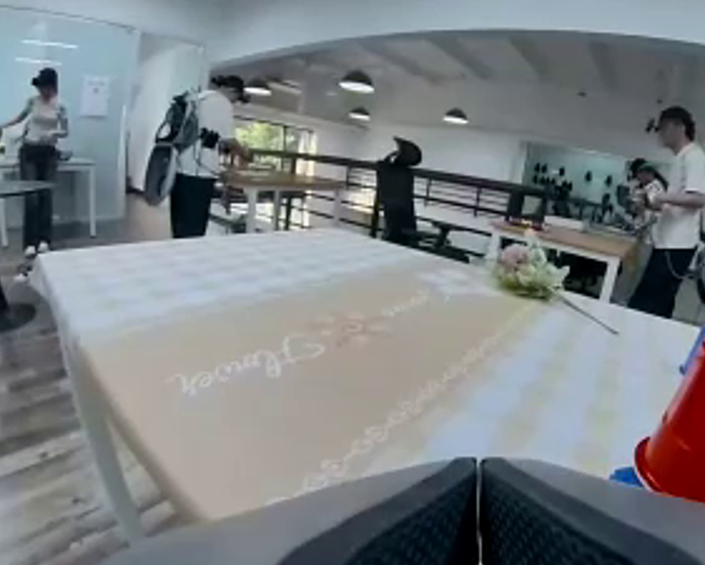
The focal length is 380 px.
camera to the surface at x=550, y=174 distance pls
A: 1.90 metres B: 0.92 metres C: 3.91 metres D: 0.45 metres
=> C
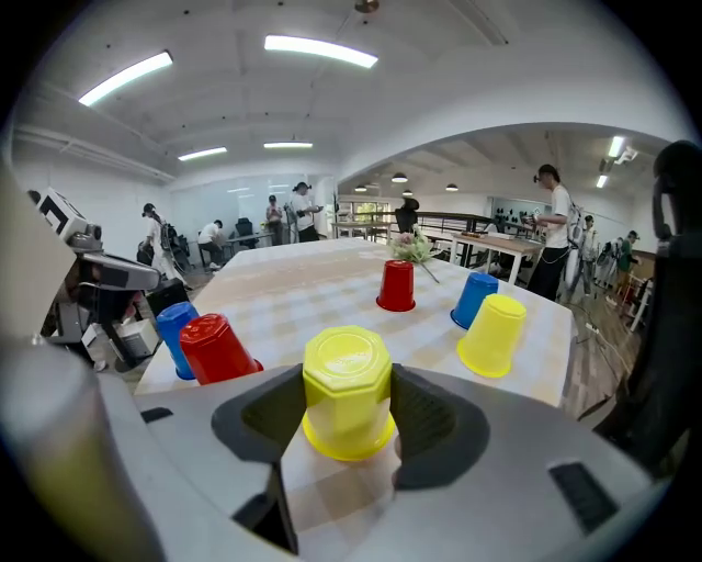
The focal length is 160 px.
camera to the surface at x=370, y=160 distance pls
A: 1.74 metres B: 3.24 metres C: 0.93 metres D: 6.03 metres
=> B
